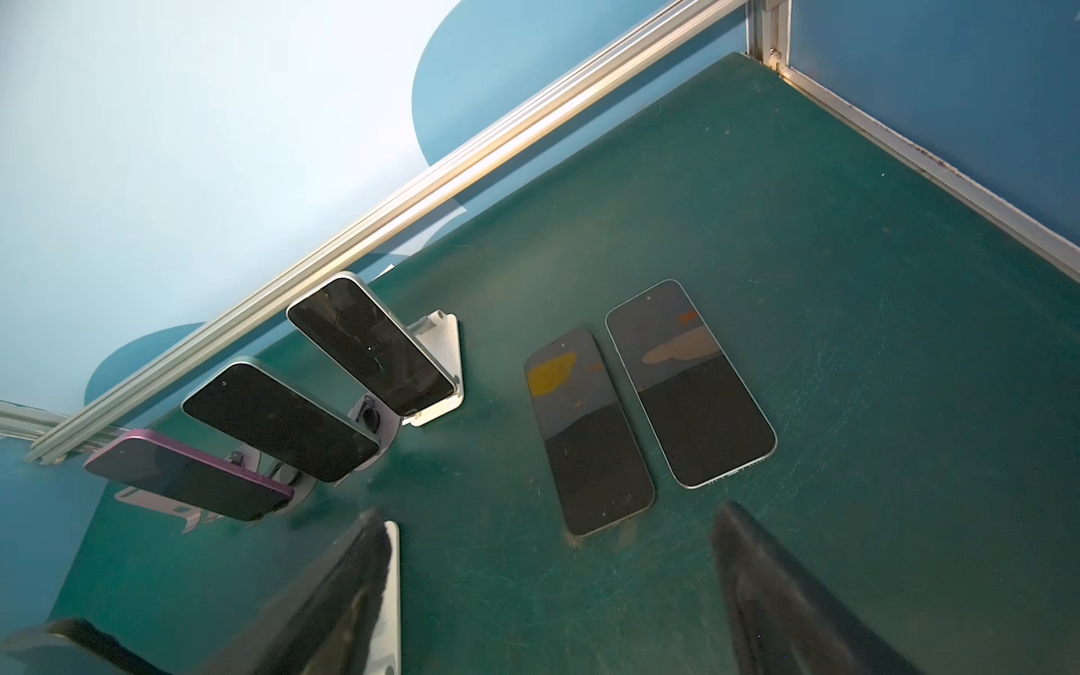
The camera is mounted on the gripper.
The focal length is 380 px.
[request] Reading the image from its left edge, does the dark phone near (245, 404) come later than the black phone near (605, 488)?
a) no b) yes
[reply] a
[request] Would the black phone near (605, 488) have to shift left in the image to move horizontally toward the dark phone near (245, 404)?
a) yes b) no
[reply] a
